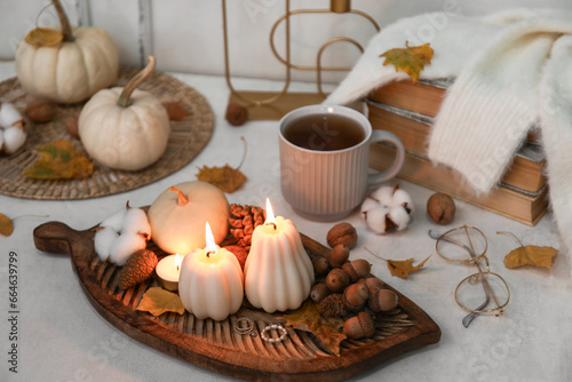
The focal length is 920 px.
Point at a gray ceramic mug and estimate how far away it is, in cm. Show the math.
Location: (331, 168)
Edges: (283, 193), (389, 132)
Size in the image = sqrt((389 - 283)^2 + (193 - 132)^2) = 122 px
Actual size ≈ 11.3 cm
Depth = focal length * actual size / size in the image = 920 * 11.3 / 122 = 85.2 cm
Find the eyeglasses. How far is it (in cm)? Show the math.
Location: (478, 283)
Edges: (453, 229), (497, 315)
Size in the image = sqrt((497 - 453)^2 + (315 - 229)^2) = 97 px
Actual size ≈ 8.4 cm
Depth = focal length * actual size / size in the image = 920 * 8.4 / 97 = 79.7 cm
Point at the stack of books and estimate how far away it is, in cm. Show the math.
Location: (419, 169)
Edges: (368, 101), (547, 208)
Size in the image = sqrt((547 - 368)^2 + (208 - 101)^2) = 209 px
Actual size ≈ 20.0 cm
Depth = focal length * actual size / size in the image = 920 * 20.0 / 209 = 88.0 cm
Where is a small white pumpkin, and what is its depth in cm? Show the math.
Location: (125, 126)
Edges: (101, 162), (155, 58)
Size in the image = sqrt((155 - 101)^2 + (162 - 58)^2) = 117 px
Actual size ≈ 11.6 cm
Depth = focal length * actual size / size in the image = 920 * 11.6 / 117 = 91.2 cm
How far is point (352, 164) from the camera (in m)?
0.837
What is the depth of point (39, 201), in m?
0.906
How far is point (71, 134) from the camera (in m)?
0.991
